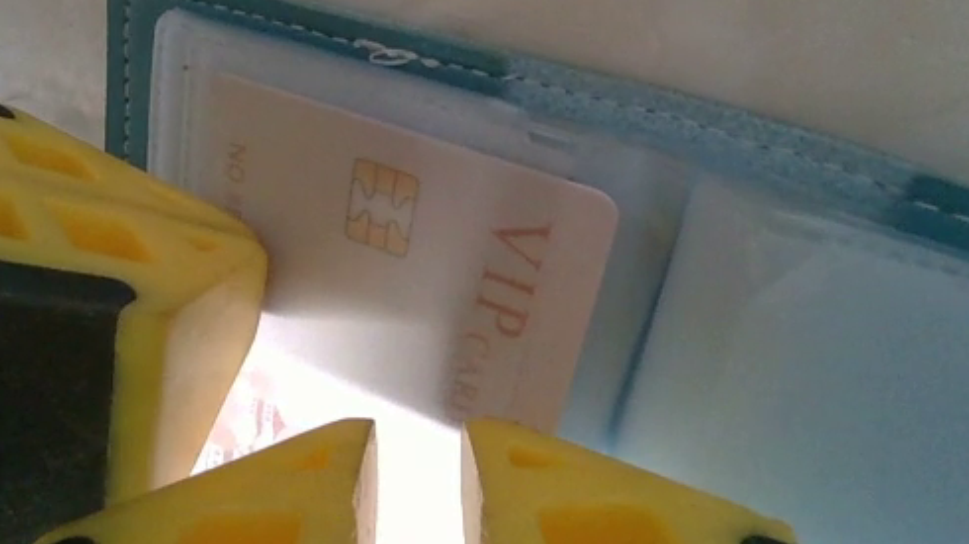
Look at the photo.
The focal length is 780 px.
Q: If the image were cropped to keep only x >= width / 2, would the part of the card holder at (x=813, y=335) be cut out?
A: No.
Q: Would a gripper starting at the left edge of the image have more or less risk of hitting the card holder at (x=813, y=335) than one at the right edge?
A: Less.
